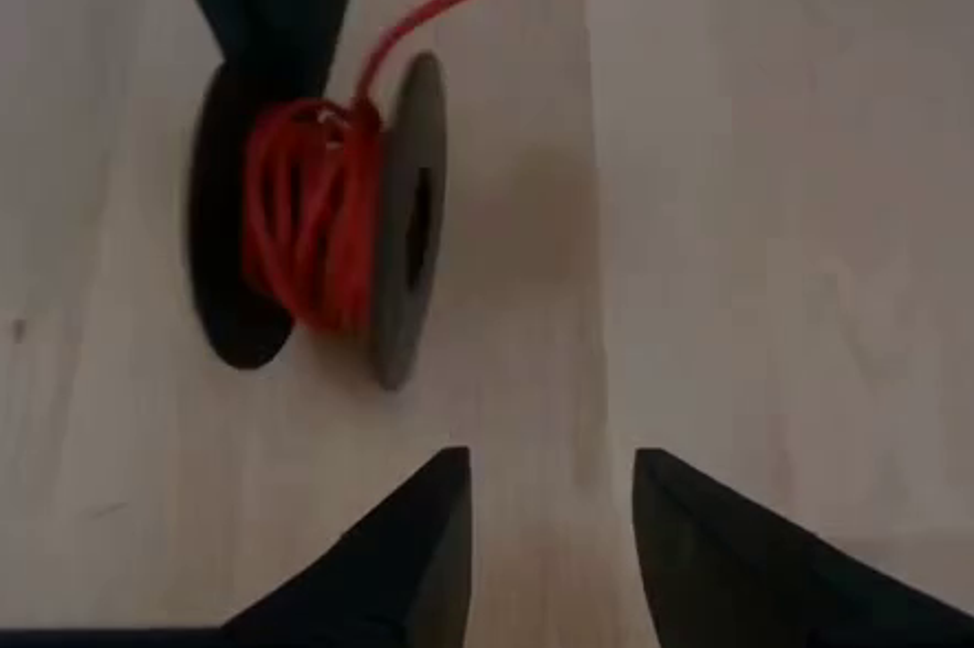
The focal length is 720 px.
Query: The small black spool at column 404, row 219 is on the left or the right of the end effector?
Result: Left
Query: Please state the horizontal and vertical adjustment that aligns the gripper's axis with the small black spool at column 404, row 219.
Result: 2.8 centimetres to the left, then 3.2 centimetres up
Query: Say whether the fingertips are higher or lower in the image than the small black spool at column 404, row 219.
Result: Lower
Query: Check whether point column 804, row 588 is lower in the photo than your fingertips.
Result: Yes
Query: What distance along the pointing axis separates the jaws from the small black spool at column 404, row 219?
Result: About 5.0 centimetres
